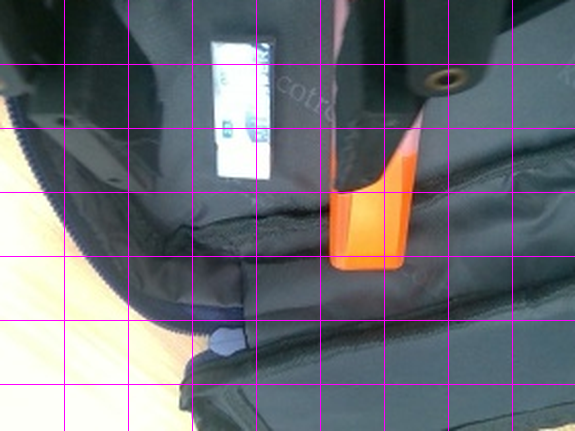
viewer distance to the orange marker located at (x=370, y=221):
13.2cm
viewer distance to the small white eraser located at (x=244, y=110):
13.2cm
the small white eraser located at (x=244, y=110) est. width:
1.6cm
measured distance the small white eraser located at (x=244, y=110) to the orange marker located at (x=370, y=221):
4.9cm
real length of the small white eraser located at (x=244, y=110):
4.1cm
